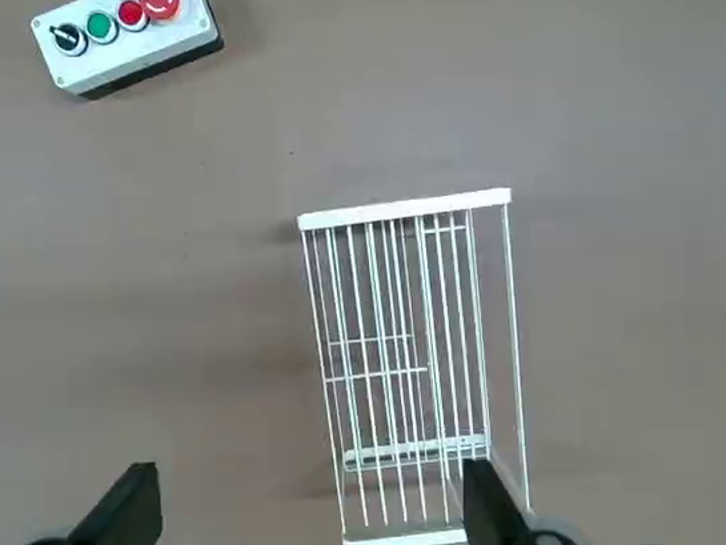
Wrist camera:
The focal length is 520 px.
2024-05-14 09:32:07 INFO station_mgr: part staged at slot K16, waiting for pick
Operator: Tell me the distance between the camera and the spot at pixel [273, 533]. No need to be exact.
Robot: 25 inches
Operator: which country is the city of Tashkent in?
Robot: Tashkent is in Uzbekistan.
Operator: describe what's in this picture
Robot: A white wire rack sits on a plain grey-brown surface between two black gripper fingers, with a control box with a black switch and green and red buttons at the top left.
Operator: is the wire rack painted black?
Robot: No, the wire rack is white.
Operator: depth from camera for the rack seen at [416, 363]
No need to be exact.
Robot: 25 inches
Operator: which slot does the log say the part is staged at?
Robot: The log says slot K16.
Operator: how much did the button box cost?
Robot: Can't tell from a photo.
